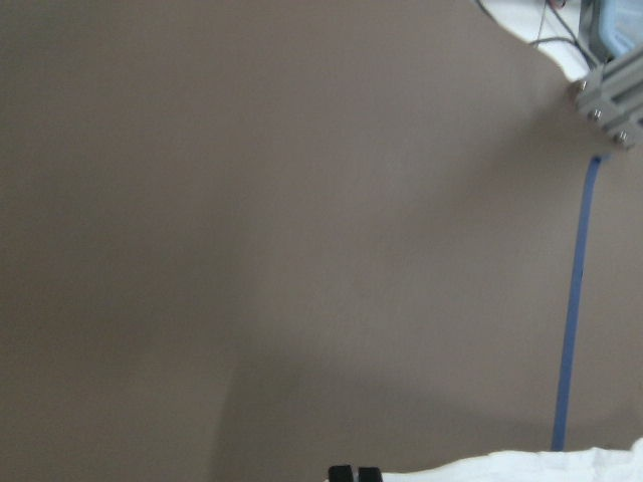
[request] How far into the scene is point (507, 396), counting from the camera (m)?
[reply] I'd say 0.278 meters.
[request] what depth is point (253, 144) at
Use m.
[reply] Roughly 0.253 meters.
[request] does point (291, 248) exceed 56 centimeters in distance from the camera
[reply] no
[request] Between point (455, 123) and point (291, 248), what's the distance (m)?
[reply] roughly 0.160 meters
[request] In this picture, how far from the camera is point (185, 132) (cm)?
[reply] Maybe 23.8 centimeters.
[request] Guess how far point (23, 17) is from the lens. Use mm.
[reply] Roughly 220 millimeters from the viewpoint.
